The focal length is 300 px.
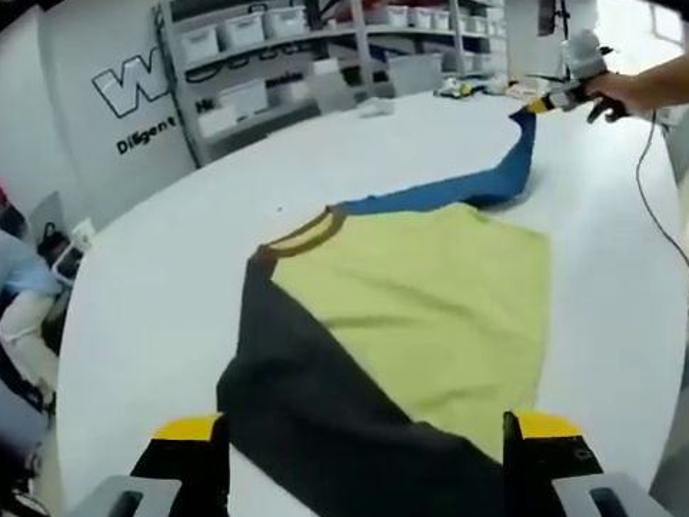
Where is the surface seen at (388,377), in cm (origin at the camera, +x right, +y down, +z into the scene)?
(3.3, 9.3, 22.3)

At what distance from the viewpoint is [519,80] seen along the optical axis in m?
1.35

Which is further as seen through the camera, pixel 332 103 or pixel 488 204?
pixel 332 103

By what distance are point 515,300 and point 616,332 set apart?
11.5 cm

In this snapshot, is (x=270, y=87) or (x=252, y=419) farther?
(x=270, y=87)

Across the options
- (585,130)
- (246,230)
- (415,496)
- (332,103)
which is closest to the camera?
(415,496)

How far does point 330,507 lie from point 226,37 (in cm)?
237.6

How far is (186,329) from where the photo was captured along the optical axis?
31.6 centimetres

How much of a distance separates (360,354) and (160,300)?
30.3 cm

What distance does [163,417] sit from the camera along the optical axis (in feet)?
0.73

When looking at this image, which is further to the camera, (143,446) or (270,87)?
(270,87)

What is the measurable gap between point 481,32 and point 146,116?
155.79 inches

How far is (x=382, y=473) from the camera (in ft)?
0.53

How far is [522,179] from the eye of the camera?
409mm

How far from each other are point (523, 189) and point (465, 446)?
0.40 metres

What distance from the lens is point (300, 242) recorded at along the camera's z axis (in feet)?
1.30

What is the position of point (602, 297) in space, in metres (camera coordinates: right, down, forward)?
(0.265, 0.036, 0.227)

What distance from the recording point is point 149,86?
1.75m

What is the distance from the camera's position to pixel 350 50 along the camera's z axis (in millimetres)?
2663

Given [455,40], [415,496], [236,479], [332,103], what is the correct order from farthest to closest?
1. [455,40]
2. [332,103]
3. [236,479]
4. [415,496]

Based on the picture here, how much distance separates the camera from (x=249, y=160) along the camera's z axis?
0.82 meters

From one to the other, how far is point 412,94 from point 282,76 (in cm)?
171.0

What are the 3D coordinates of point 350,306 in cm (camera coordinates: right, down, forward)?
(0.6, 4.6, 29.2)
